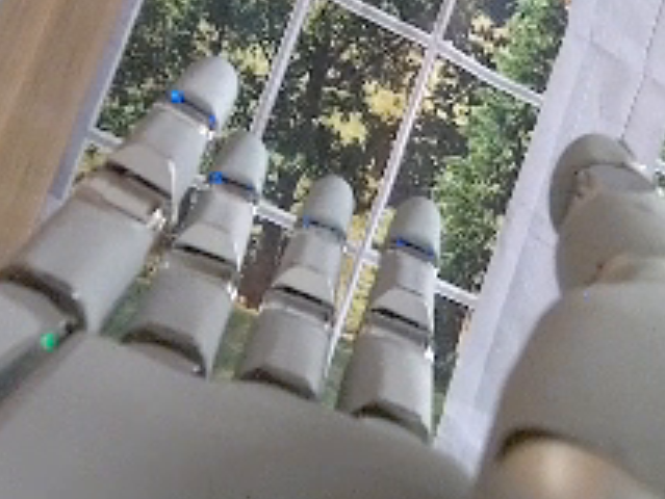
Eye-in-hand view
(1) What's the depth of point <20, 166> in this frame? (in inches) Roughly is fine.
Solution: Its depth is about 19 in.
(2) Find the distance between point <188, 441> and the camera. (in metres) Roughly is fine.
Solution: Approximately 0.07 m.
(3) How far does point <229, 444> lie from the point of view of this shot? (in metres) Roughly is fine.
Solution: That's 0.07 m.
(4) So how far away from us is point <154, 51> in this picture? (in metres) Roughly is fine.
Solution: 0.61 m or so.
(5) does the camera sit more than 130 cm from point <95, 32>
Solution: No
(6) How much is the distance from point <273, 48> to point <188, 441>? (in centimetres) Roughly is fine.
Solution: approx 60 cm
